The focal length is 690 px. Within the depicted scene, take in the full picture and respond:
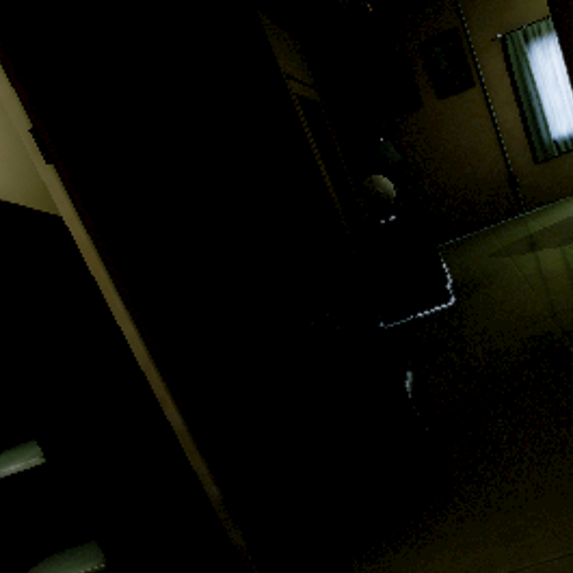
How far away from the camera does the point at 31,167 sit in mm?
2505

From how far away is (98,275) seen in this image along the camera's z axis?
2.39 meters

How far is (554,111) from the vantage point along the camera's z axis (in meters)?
8.52

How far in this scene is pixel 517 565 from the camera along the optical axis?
2054 millimetres

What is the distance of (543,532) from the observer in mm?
2156

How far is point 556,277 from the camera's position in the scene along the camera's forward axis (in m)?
5.20

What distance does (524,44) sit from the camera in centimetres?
846

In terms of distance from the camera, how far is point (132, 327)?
7.89 ft

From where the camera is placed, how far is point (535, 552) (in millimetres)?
2077
